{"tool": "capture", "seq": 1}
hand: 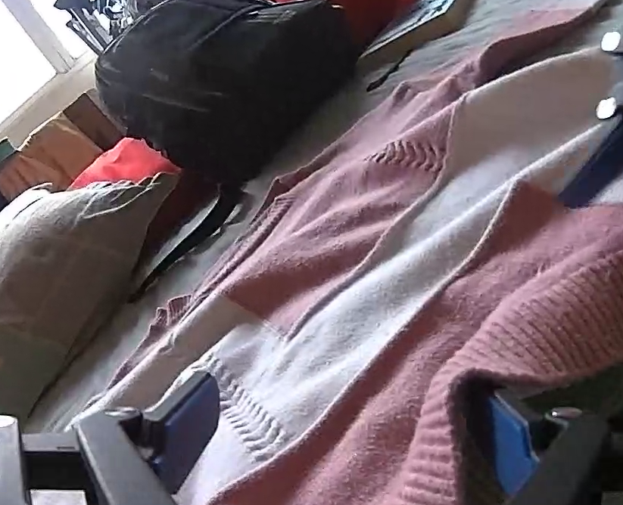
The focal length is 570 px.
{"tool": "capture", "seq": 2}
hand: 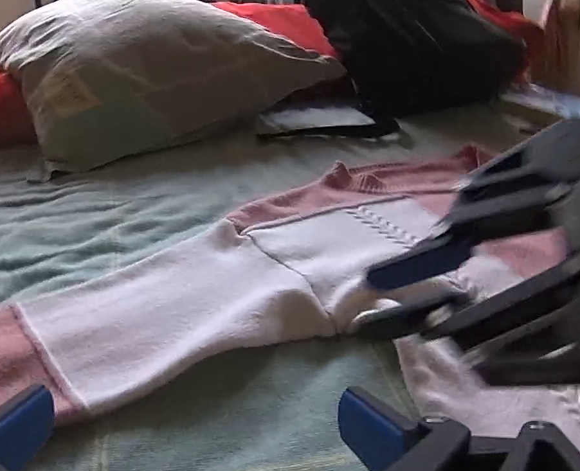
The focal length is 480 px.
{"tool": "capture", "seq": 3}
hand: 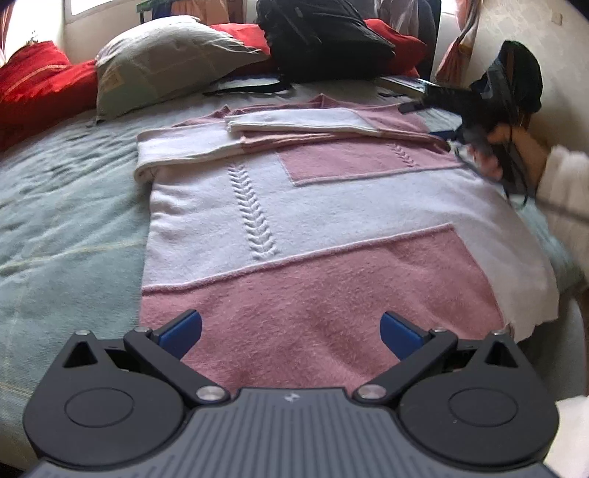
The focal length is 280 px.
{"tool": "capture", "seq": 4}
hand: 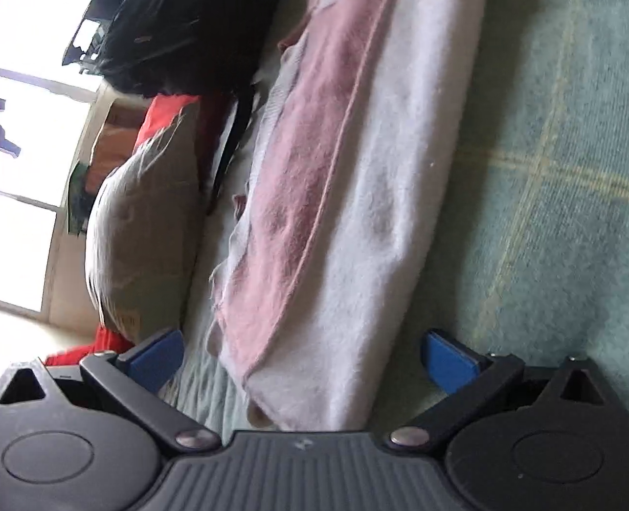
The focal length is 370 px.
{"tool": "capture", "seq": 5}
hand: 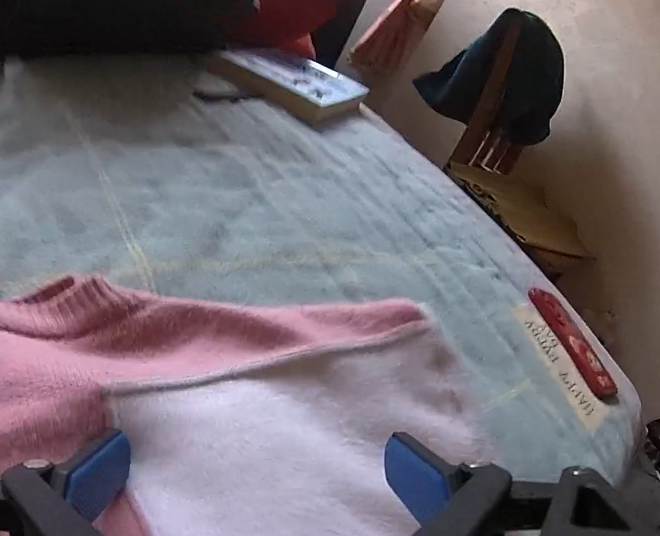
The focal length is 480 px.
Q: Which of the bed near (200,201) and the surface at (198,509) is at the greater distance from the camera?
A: bed near (200,201)
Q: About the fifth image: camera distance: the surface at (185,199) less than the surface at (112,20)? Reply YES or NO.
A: YES.
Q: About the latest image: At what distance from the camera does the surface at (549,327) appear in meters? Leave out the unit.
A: 0.512
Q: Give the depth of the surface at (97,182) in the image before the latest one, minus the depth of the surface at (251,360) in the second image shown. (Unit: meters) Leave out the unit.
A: 1.273
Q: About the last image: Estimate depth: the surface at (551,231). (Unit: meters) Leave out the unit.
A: 1.290
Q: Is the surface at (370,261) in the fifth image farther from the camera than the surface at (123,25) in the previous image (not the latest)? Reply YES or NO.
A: NO.
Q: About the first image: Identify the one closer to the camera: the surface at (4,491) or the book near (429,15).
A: surface at (4,491)
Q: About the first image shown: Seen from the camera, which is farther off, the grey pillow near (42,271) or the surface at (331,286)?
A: grey pillow near (42,271)
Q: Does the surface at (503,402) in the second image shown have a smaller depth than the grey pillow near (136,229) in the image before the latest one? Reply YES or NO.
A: YES.
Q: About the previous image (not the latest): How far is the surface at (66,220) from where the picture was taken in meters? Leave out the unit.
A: 1.989
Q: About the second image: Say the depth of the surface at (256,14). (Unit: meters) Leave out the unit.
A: 1.008
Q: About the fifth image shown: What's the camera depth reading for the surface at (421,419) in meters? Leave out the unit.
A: 0.219
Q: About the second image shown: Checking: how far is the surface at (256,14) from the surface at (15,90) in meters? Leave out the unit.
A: 0.584
